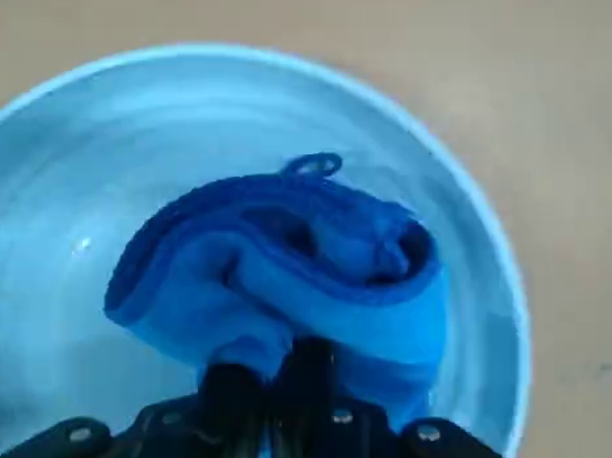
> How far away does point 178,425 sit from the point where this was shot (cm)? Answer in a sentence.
The distance between the lens and point 178,425 is 10.2 cm.
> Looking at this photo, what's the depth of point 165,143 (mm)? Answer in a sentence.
The distance from the camera to point 165,143 is 164 mm.
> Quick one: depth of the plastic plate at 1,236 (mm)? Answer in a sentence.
The distance between the lens and the plastic plate at 1,236 is 163 mm.
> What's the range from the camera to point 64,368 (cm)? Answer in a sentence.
Looking through the camera, point 64,368 is about 17.6 cm away.
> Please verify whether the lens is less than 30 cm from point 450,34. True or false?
true
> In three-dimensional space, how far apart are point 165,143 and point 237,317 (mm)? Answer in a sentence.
In the real scene, point 165,143 and point 237,317 are separated by 63 mm, point to point.
